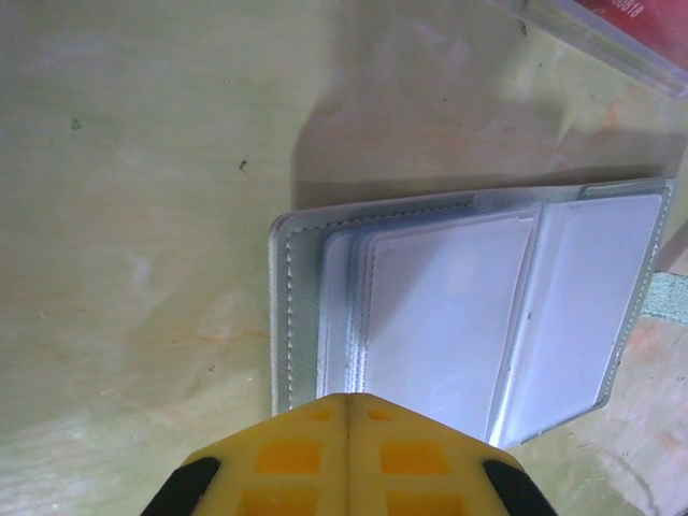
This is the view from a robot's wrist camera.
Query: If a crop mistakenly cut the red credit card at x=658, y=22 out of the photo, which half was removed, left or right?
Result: right
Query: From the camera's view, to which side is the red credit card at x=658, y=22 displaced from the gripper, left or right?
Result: right
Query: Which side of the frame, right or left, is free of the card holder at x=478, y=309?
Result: left
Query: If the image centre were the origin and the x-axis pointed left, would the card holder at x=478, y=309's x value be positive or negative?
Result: negative
